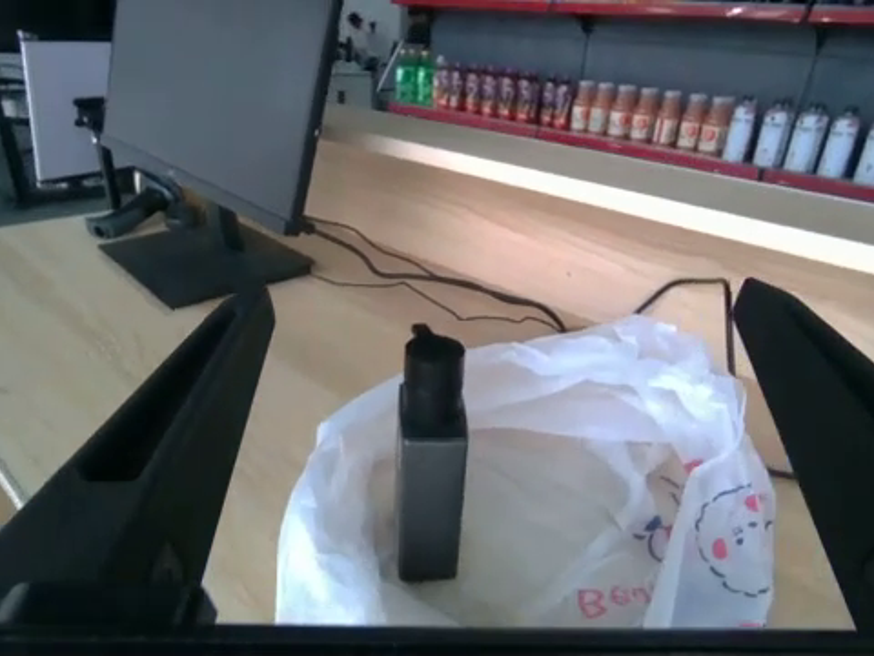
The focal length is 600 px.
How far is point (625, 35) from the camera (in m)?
1.960
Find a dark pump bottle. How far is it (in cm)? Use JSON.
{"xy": [432, 461], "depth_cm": 29.5}
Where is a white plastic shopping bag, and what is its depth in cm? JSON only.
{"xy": [683, 438], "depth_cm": 39.5}
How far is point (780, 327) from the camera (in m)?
0.104
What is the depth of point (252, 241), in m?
0.757
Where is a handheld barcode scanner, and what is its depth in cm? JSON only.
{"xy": [130, 217], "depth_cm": 78.5}
